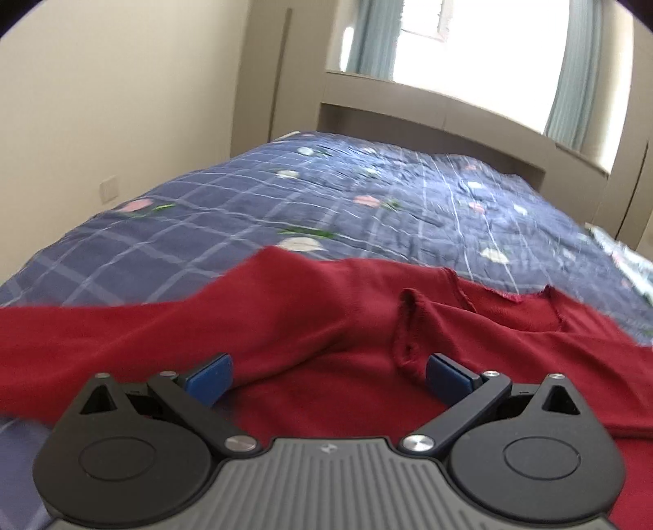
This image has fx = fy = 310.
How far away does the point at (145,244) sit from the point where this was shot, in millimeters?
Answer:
Roughly 266 millimeters.
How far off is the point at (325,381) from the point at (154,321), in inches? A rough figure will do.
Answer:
Around 4 inches.
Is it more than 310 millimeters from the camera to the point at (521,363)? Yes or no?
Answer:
no
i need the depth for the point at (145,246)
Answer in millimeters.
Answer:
It's about 264 millimeters away.
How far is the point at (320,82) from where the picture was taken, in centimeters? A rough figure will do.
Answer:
Somewhere near 140 centimeters.
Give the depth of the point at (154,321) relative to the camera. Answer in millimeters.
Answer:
Somewhere near 164 millimeters.
